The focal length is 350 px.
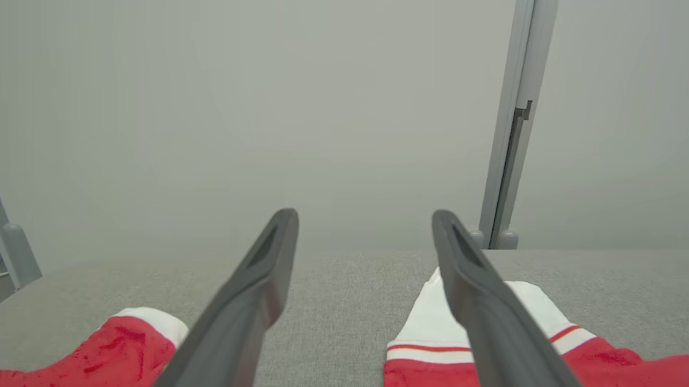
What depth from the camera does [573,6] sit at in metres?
0.529

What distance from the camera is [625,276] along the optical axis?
1.125 feet

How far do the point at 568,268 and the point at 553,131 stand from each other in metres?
0.347

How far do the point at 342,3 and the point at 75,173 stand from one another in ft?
1.960

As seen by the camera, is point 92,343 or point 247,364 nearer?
point 247,364

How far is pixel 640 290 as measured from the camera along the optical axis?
1.044 feet

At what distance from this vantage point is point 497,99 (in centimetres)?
59.4

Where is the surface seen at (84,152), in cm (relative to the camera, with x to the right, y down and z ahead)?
(-48.8, -7.8, 68.8)

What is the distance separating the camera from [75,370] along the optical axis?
0.233 m

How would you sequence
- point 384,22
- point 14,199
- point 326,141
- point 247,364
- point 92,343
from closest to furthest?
point 247,364
point 92,343
point 384,22
point 326,141
point 14,199

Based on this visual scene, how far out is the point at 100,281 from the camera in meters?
0.389

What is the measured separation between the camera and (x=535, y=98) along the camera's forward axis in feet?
1.941

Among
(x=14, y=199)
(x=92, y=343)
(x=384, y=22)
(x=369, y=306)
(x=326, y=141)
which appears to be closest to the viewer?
(x=92, y=343)

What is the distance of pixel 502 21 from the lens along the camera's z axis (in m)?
0.545

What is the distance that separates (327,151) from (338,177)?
0.054m

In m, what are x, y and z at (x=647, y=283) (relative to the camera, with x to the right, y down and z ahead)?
(0.314, 0.094, 0.330)

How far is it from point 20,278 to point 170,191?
0.455 metres

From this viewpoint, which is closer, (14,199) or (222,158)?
(222,158)

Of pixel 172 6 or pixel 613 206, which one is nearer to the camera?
pixel 172 6

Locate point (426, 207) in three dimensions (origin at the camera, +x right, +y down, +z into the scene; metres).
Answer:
(0.163, 0.027, 0.681)

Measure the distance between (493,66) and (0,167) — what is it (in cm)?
95.2

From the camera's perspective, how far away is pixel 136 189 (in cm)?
71.2

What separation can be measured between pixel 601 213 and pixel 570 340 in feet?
1.839
